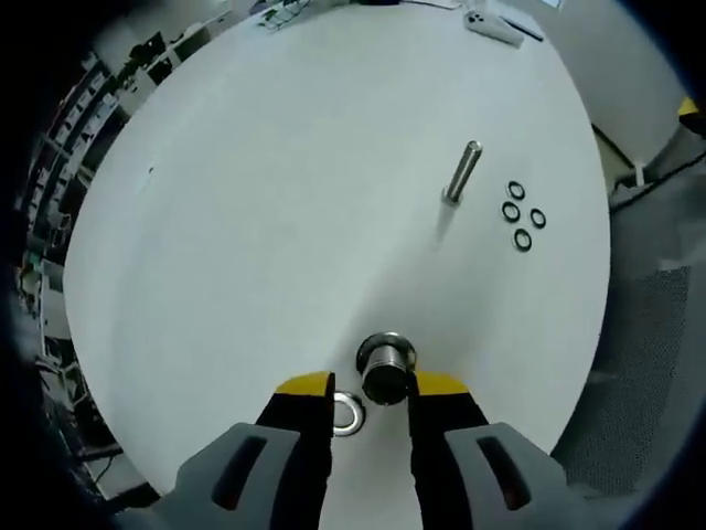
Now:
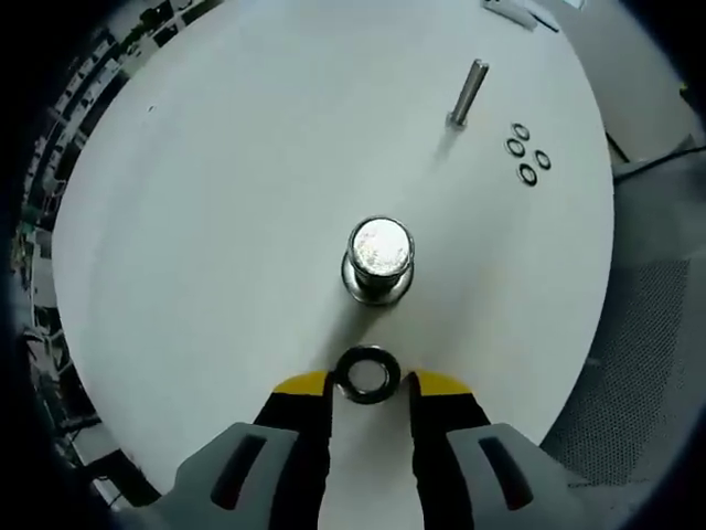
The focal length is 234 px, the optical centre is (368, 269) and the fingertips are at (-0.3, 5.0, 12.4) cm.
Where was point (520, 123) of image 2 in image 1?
[515, 180]
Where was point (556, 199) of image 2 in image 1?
[552, 257]
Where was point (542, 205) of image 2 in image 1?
[538, 267]
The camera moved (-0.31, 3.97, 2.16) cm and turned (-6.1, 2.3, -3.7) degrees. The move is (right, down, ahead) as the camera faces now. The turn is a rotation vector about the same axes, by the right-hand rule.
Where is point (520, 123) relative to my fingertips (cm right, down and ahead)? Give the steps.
Match in image 1: (515, 180)
Lens distortion: too large to triangulate
Estimated depth ≈ 14.6 cm
Right of the camera ≈ 13.6 cm
Down from the camera ≈ -13.1 cm
Offset = (right, down, depth) - fingertips = (13.6, -13.1, 14.6) - (-0.3, 5.0, 12.4) = (13.9, -18.1, 2.2) cm
Between the fingers? no
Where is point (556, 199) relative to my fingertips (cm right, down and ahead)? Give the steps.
Match in image 1: (552, 257)
Lens distortion: too large to triangulate
Estimated depth ≈ 13.7 cm
Right of the camera ≈ 15.1 cm
Down from the camera ≈ -5.7 cm
Offset = (right, down, depth) - fingertips = (15.1, -5.7, 13.7) - (-0.3, 5.0, 12.4) = (15.4, -10.7, 1.3) cm
Between the fingers? no
